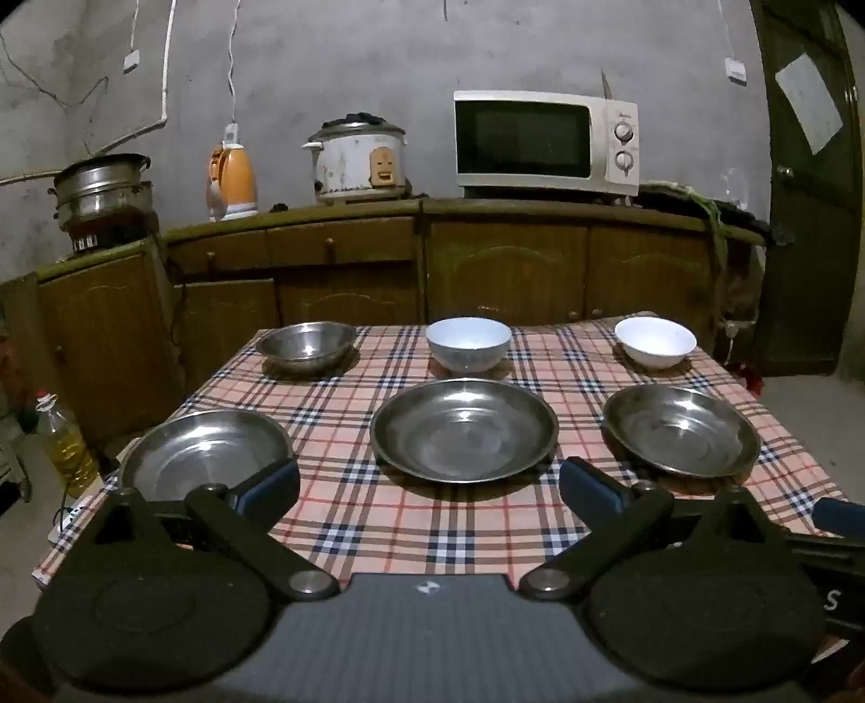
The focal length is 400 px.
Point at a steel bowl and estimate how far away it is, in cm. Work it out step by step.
Position in the image: (454, 430)
Endpoints: (370, 431), (557, 431)
Size in pixels = 557 - 370 = 187 px
Real size ~ 20.8 cm
Distance = focal length * real size / size in pixels = 400 * 20.8 / 187 = 44.5 cm
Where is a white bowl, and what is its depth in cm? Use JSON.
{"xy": [460, 335], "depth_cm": 64.6}
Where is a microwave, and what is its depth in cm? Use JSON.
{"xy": [514, 138], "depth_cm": 83.0}
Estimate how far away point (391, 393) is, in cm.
56.6
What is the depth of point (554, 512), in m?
0.35
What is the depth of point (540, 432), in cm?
44.1
